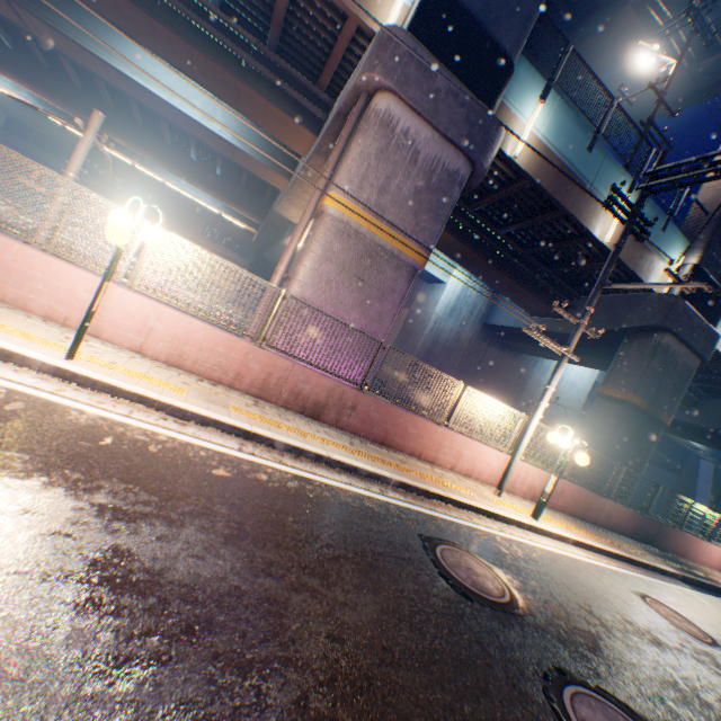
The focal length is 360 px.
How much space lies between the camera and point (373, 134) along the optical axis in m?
8.91

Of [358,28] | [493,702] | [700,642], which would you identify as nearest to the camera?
[493,702]

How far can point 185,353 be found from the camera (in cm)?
683

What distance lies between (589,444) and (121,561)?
1699 cm

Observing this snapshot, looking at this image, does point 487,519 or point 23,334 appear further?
point 487,519

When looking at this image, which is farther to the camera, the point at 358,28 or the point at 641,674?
the point at 358,28

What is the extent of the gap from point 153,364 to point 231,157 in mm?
15398

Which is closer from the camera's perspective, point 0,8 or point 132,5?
point 132,5

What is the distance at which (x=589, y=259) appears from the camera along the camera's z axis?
15.1m

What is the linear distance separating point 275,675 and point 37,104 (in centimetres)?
3858

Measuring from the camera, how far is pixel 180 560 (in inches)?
107

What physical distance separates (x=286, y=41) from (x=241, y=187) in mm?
17064

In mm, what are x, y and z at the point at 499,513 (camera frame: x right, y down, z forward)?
(3015, 3308, 7812)

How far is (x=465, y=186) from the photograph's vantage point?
10844 millimetres

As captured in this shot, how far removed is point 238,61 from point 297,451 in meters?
12.3

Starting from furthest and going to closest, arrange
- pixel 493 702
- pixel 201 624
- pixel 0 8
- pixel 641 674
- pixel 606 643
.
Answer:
pixel 0 8 → pixel 606 643 → pixel 641 674 → pixel 493 702 → pixel 201 624

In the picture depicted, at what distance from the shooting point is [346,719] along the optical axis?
7.00 ft

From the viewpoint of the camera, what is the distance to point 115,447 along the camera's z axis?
148 inches

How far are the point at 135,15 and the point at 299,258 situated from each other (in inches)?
349

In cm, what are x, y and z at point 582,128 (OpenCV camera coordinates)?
(738, -768, 1196)

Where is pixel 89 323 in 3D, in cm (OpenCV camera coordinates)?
(-375, -51, 498)

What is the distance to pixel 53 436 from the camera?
346 cm

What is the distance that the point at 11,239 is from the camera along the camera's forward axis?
19.0 feet
